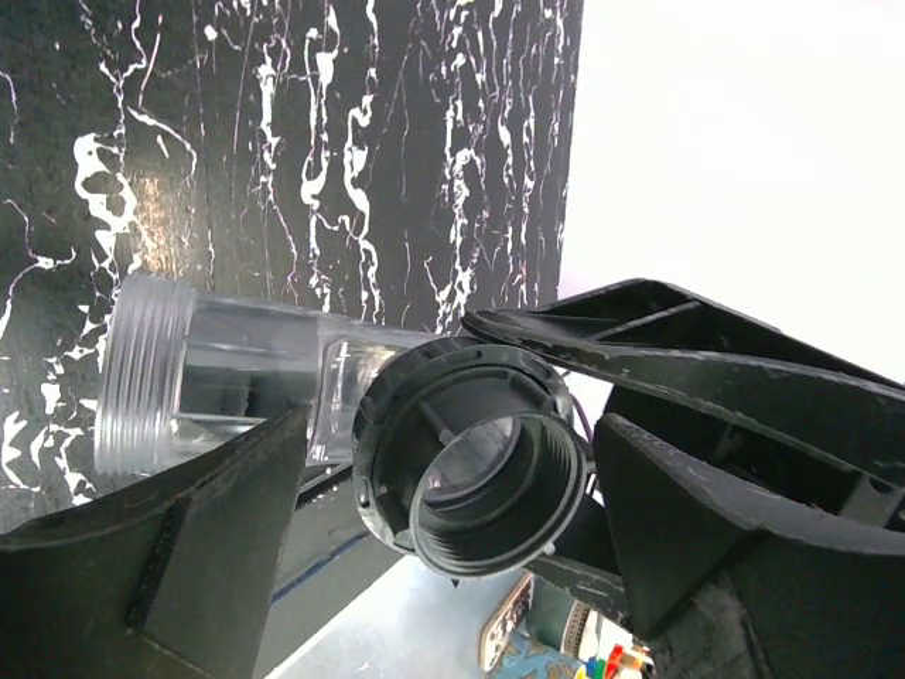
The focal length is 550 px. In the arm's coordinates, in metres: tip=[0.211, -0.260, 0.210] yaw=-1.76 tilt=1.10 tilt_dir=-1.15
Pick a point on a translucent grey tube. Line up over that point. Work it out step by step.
Translucent grey tube: at (202, 367)
Where the gripper would land: (323, 380)
Offset right in the picture: about -0.027 m
Offset up in the picture: about 0.009 m
Picture right, in the arm's axes = (cos(yaw), sin(yaw)) = (cos(-1.76), sin(-1.76)) = (-0.188, -0.982)
Picture up, in the arm's axes = (-sin(yaw), cos(yaw)) = (0.982, -0.188)
Move = offset right * picture right + offset up * picture up = -0.027 * (-0.188, -0.982) + 0.009 * (0.982, -0.188) = (0.014, 0.025) m
New position = tip + move = (0.211, -0.260) + (0.014, 0.025) = (0.225, -0.235) m
Length of the move = sqrt(0.014^2 + 0.025^2) = 0.029 m
Already lined up (within 0.02 m)? 0.029 >= 0.02, so no
